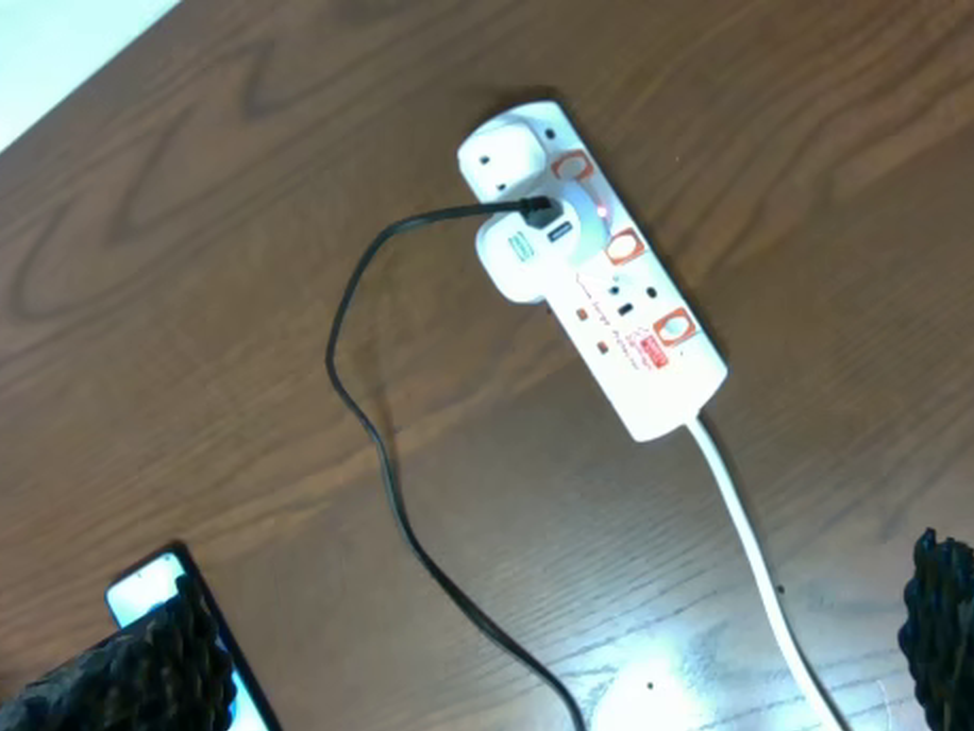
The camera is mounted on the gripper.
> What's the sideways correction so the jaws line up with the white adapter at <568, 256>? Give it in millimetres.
13 right
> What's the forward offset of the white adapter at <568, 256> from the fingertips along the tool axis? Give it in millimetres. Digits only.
284
